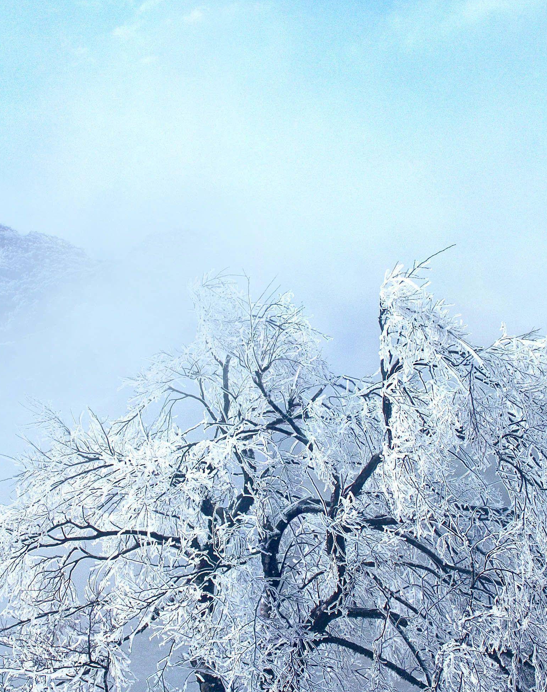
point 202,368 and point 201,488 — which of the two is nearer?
point 201,488

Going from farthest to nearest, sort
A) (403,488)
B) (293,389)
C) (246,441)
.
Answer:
(293,389), (246,441), (403,488)

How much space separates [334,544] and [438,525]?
31.9 inches

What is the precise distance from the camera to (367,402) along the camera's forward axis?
584cm

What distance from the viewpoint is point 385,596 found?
17.8 ft

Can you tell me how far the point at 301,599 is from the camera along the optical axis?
537 centimetres

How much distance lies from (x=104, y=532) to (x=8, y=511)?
101 centimetres

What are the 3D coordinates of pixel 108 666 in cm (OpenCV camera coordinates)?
(-137, 269, 494)

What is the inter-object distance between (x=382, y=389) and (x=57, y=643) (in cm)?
351

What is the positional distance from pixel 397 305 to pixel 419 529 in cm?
184

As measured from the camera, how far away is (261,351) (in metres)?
7.00

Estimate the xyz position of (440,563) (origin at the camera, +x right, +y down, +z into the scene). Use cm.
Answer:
(138, 183, 527)

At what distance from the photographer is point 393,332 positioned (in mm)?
5447

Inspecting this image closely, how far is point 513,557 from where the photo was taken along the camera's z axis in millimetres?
5106

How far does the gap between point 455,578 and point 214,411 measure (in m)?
3.12

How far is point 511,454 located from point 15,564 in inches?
174

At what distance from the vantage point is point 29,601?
5280mm

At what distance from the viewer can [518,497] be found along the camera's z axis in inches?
209

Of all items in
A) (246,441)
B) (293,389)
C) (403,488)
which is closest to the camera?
(403,488)

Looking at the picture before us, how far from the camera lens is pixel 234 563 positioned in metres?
5.12

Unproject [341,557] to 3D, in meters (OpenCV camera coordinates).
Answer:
(0.55, 1.75, 5.16)

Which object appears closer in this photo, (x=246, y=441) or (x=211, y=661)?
(x=211, y=661)
